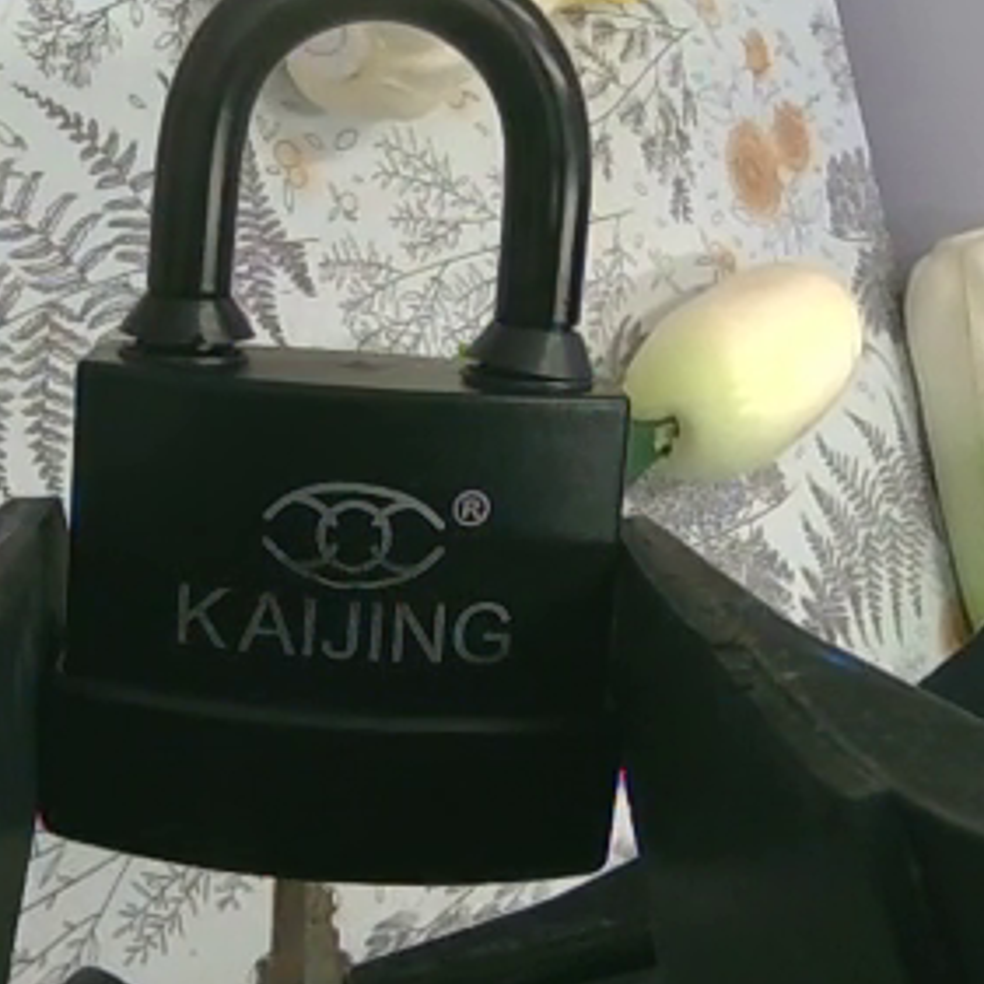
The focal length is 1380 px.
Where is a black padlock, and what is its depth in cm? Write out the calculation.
Position in the image: (330, 674)
Edge pixels: (80, 398), (626, 416)
Apparent span = √((626 − 80)² + (416 − 398)²) = 546 px
Real span ≈ 5.0 cm
Distance from the camera = focal length × real span ÷ apparent span = 1380 × 5.0 ÷ 546 = 12.6 cm
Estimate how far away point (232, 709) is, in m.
0.12
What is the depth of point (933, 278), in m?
0.60
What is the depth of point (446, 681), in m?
0.12
